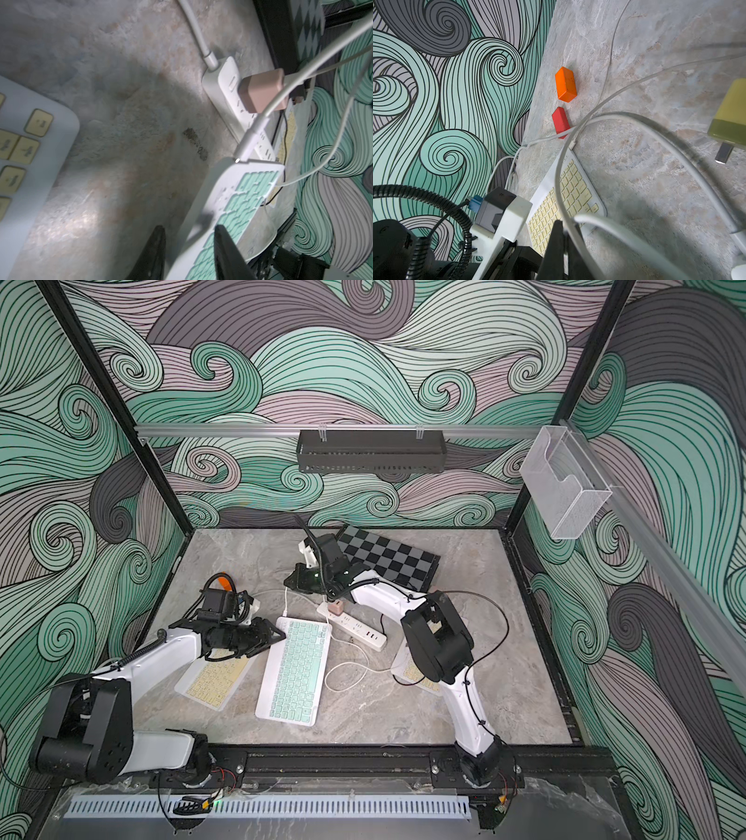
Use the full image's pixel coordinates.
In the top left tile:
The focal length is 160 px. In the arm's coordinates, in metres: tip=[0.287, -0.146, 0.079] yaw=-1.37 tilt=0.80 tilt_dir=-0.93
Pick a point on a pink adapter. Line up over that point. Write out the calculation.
Pink adapter: at (262, 91)
Going straight down, the gripper lands at: (137, 190)
Offset right in the image ≈ 0.128 m
Offset up in the image ≈ 0.090 m
Image right, in the arm's axes = (cos(yaw), sin(yaw)) = (cos(-1.37), sin(-1.37)) = (0.199, -0.980)
Image up, in the arm's axes = (-sin(yaw), cos(yaw)) = (0.980, 0.199)
Move = offset right × image right + offset up × image up = 0.128 × (0.199, -0.980) + 0.090 × (0.980, 0.199) = (0.114, -0.108) m
New position = tip + move = (0.287, -0.146) + (0.114, -0.108) = (0.401, -0.254) m
Distance to move = √(0.114² + (-0.108)²) = 0.157 m
Lined up to begin with (within 0.02 m)? 0.157 ≥ 0.02, so no
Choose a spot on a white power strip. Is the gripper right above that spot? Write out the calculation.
White power strip: at (225, 80)
Going straight down, the gripper lands at: (137, 190)
Offset right in the image ≈ 0.099 m
Offset up in the image ≈ 0.102 m
Image right, in the arm's axes = (cos(yaw), sin(yaw)) = (cos(-1.37), sin(-1.37)) = (0.199, -0.980)
Image up, in the arm's axes = (-sin(yaw), cos(yaw)) = (0.980, 0.199)
Move = offset right × image right + offset up × image up = 0.099 × (0.199, -0.980) + 0.102 × (0.980, 0.199) = (0.120, -0.077) m
New position = tip + move = (0.287, -0.146) + (0.120, -0.077) = (0.407, -0.223) m
Distance to move = √(0.120² + (-0.077)²) = 0.143 m
Lined up (within 0.02 m)? 0.143 ≥ 0.02, so no
